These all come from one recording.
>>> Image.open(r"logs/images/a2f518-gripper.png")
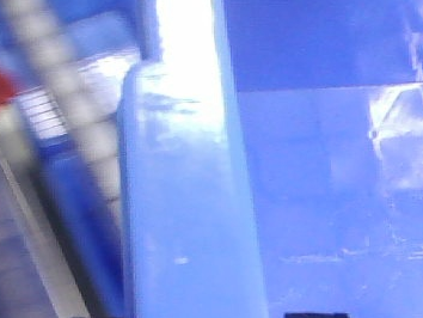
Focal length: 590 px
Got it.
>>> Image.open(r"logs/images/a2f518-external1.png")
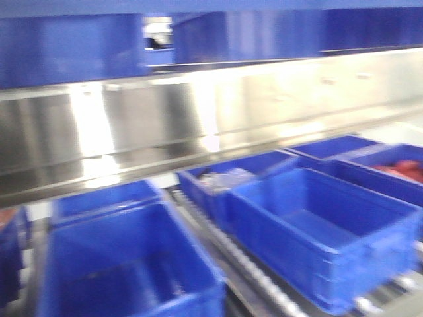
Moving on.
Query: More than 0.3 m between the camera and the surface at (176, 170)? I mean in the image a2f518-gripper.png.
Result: no
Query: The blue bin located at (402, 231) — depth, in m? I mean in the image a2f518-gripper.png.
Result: 0.292 m
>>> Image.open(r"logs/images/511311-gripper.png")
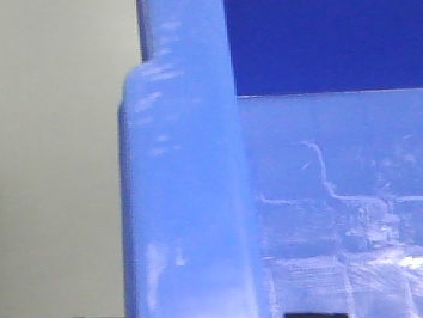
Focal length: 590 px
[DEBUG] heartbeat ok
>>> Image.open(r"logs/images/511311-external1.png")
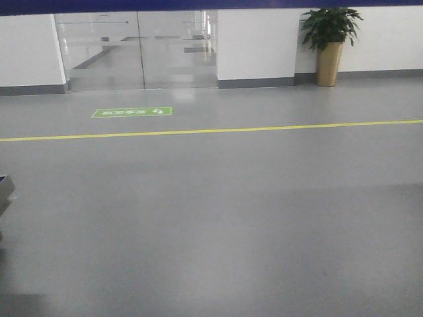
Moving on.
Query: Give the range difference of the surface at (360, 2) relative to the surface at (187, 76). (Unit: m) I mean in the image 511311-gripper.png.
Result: 0.142 m
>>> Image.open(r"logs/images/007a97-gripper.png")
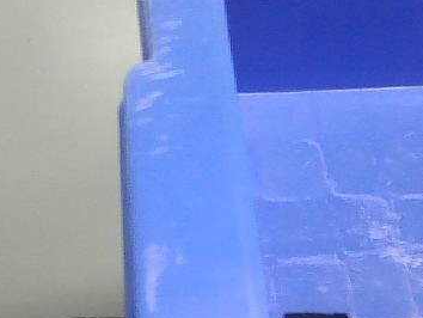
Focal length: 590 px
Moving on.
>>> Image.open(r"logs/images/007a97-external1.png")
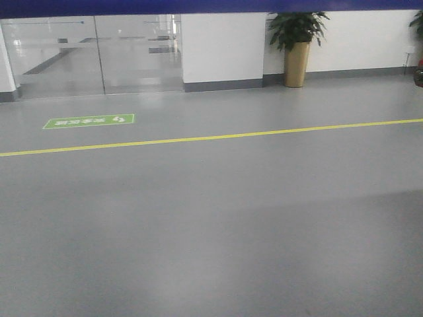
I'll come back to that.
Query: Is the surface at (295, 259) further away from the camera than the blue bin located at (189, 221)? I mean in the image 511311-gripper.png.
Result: yes
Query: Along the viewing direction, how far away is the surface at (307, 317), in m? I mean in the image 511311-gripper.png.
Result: 0.101 m
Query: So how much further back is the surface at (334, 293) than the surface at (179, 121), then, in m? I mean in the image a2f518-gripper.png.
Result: 0.154 m
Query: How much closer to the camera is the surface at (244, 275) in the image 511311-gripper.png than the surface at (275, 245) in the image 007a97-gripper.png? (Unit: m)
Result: 0.179 m
